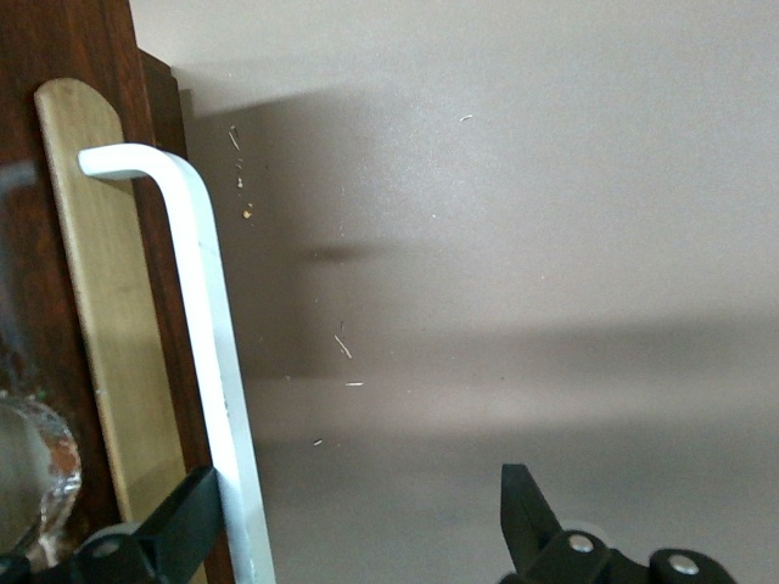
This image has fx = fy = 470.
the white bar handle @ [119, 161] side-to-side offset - 70 mm left
